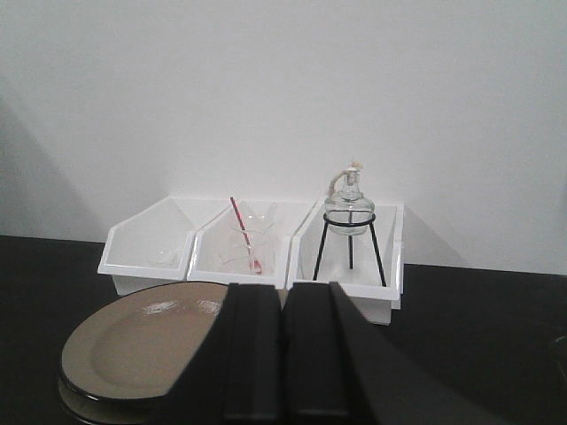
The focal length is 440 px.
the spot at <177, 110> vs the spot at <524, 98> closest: The spot at <524, 98>.
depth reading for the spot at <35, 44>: 89.4cm.
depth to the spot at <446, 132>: 72.4cm.
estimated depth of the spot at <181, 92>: 83.5cm.
